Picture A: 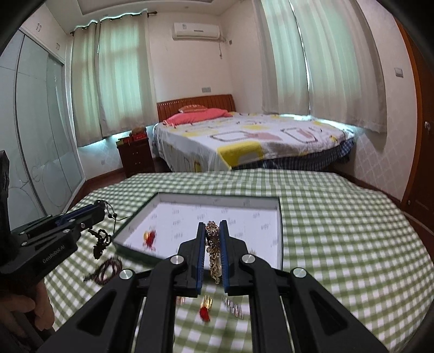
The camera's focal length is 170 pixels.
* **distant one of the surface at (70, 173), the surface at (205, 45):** the surface at (205, 45)
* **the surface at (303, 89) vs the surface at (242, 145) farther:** the surface at (303, 89)
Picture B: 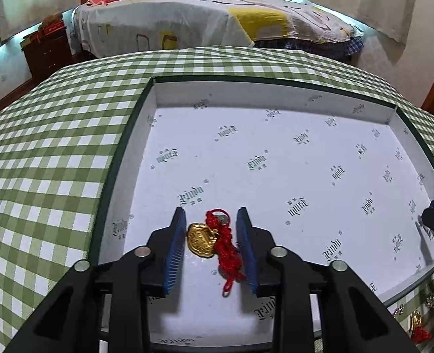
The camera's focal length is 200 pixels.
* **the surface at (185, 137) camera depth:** 0.2 m
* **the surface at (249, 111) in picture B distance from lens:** 0.2 m
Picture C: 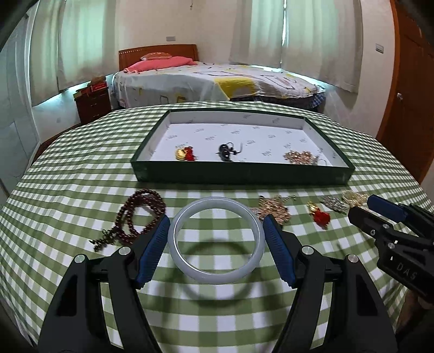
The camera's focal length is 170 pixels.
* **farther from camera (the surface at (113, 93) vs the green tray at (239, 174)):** the surface at (113, 93)
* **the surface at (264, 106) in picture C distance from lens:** 0.6 m
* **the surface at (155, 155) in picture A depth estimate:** 2.4 m
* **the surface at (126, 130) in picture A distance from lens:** 2.2 m
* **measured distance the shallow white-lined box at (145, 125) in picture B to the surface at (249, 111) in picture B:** 0.1 m
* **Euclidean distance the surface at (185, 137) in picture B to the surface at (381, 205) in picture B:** 0.2 m
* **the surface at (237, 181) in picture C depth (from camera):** 0.2 m
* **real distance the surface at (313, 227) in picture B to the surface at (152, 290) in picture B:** 0.1 m
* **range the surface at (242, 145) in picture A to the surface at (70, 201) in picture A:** 2.0 m
